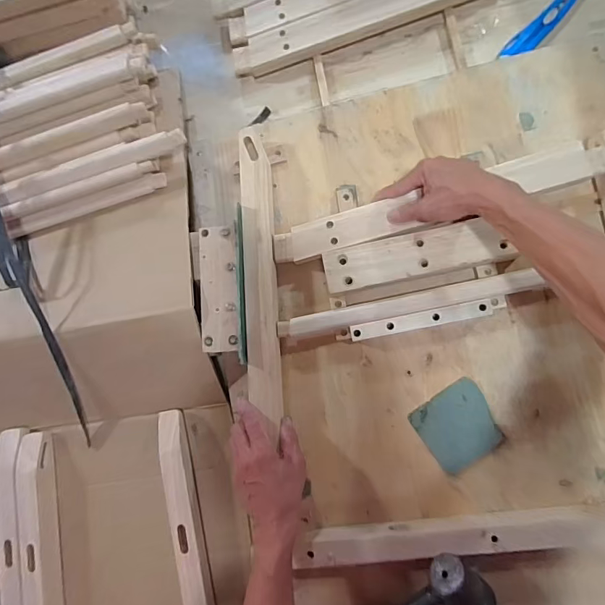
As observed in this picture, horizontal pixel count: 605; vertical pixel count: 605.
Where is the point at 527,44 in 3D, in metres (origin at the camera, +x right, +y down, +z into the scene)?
(0.332, -0.381, 0.613)

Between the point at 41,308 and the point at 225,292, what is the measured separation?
0.254 metres

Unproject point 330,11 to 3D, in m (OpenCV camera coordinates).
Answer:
(0.042, -0.438, 0.627)

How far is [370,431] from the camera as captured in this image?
22.15 inches

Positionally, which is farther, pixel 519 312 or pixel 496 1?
pixel 496 1

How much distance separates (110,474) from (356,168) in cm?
59.7

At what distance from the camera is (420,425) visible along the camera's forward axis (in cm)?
55.5

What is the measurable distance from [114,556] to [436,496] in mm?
492

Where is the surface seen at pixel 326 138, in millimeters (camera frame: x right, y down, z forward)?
(35, -242, 614)

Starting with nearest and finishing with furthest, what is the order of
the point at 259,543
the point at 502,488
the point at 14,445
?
the point at 259,543
the point at 502,488
the point at 14,445

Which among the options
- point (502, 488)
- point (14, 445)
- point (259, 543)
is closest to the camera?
point (259, 543)

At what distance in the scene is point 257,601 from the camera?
45.0 centimetres

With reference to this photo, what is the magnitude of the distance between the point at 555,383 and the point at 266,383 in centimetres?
37.6

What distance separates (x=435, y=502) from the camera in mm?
539

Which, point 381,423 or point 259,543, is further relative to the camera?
point 381,423

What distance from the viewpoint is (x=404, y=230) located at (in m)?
0.546

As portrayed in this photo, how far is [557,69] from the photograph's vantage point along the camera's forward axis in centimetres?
57.3

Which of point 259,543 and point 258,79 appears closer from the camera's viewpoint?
point 259,543

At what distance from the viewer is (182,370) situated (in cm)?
58.7

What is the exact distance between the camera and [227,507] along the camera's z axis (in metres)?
0.606

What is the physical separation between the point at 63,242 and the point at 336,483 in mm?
513

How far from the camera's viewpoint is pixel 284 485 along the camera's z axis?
1.591 feet

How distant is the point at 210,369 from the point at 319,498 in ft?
0.748
